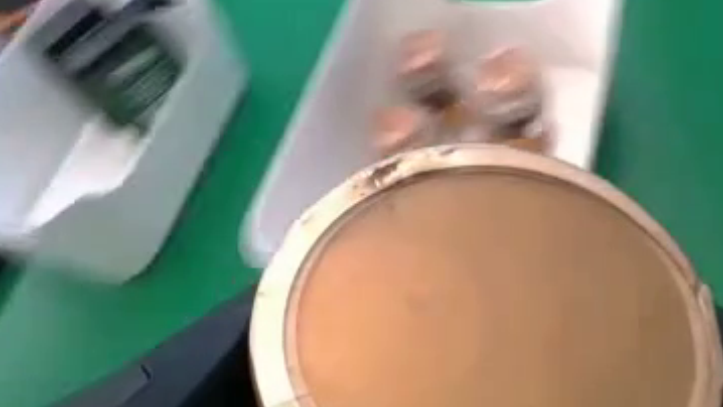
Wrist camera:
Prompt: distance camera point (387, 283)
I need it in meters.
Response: 0.083

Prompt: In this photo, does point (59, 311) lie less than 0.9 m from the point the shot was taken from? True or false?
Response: true

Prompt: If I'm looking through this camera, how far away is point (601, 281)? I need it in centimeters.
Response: 8.1

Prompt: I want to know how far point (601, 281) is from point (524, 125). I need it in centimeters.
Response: 25.8

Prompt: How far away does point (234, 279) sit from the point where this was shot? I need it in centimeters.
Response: 38.9

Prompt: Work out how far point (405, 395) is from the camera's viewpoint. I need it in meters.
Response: 0.075

